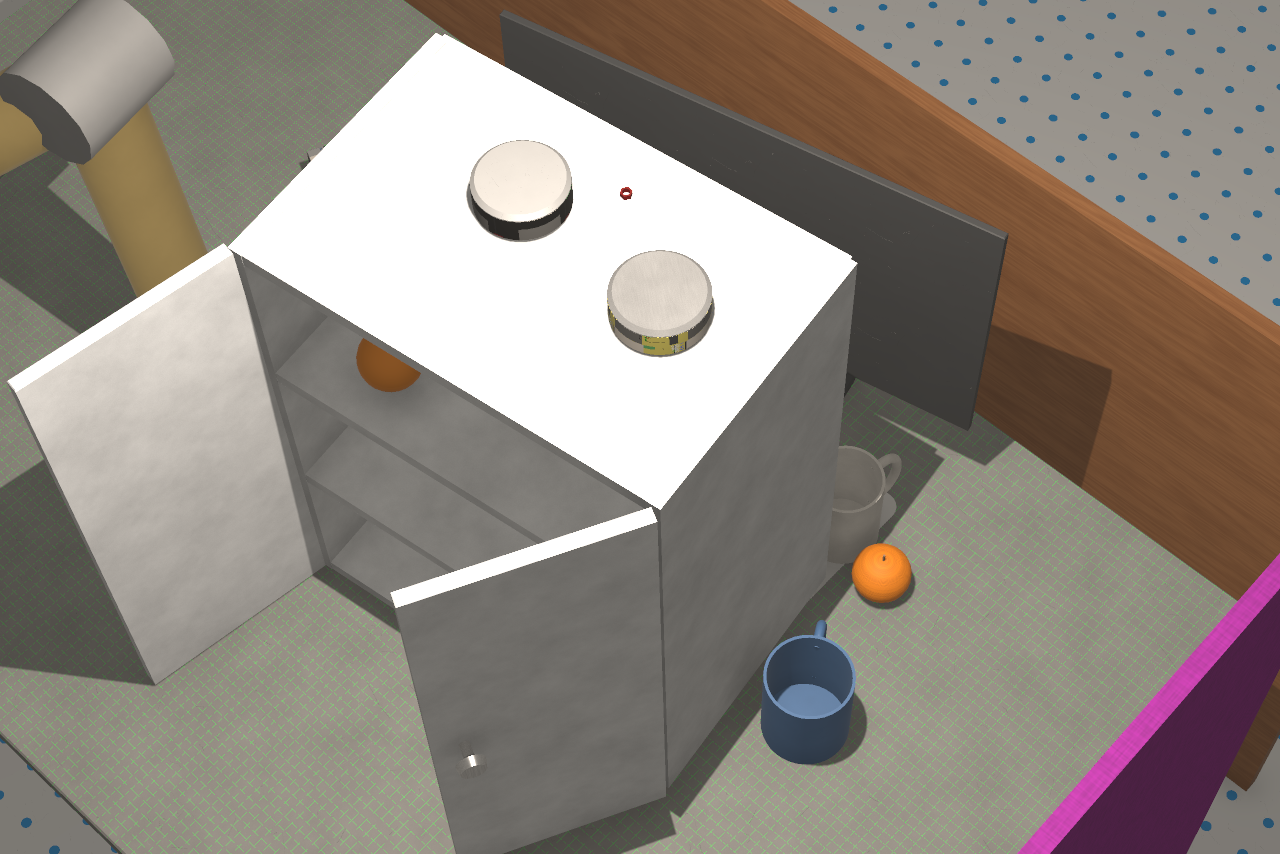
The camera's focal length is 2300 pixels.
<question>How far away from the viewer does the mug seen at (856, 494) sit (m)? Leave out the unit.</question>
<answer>2.40</answer>
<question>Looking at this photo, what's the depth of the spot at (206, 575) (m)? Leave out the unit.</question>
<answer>2.24</answer>
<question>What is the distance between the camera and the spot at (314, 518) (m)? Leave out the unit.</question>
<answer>2.30</answer>
